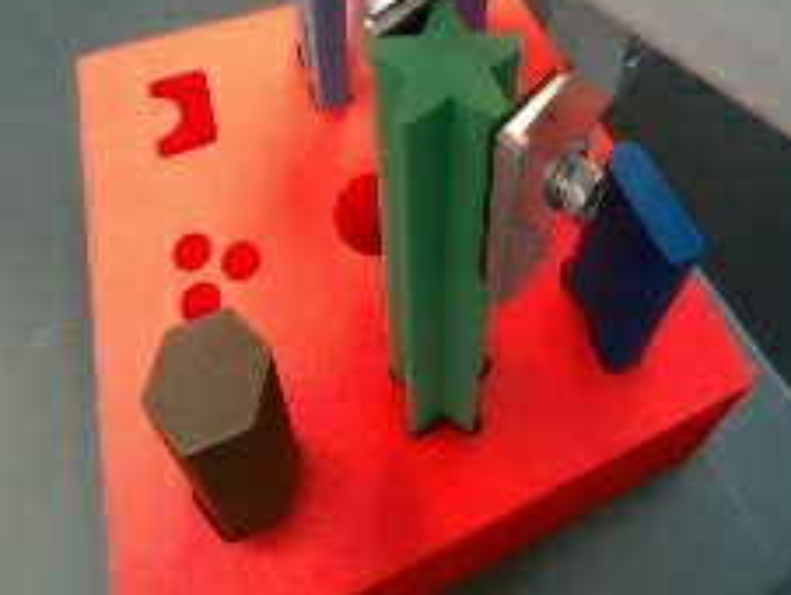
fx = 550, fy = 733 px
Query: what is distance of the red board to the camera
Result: 17.7 centimeters
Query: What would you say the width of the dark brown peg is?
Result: 2.9 centimeters
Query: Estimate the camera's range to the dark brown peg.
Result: 13.3 centimeters
